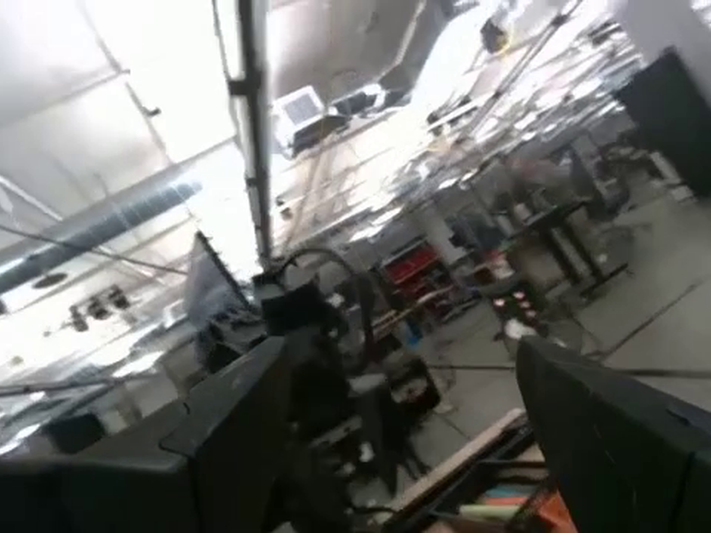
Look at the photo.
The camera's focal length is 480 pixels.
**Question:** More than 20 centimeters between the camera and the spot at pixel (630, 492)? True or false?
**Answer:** False

